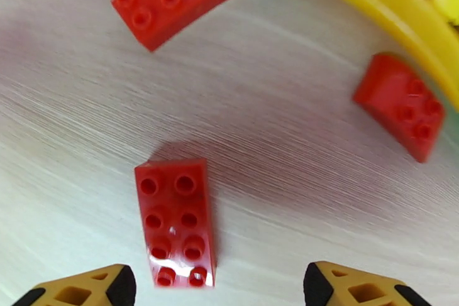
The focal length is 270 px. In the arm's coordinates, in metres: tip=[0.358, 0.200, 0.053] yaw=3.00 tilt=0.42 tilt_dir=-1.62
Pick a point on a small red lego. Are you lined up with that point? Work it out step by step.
Small red lego: pixel (173, 190)
Spot straight below the gripper: (223, 235)
Error right in the image: about -0.021 m
Error up in the image: about 0.029 m
Image right, in the arm's axes = (cos(yaw), sin(yaw)) = (cos(3.00), sin(3.00)) = (-0.990, 0.141)
Image up, in the arm's axes = (-sin(yaw), cos(yaw)) = (-0.141, -0.990)
Move = error right * image right + error up * image up = -0.021 * (-0.990, 0.141) + 0.029 * (-0.141, -0.990) = (0.017, -0.032) m
Goal = tip + move = (0.358, 0.200) + (0.017, -0.032) = (0.375, 0.168) m
Distance to move = sqrt(0.017^2 + (-0.032)^2) = 0.036 m
Lined up (within 0.02 m)? 0.036 >= 0.02, so no
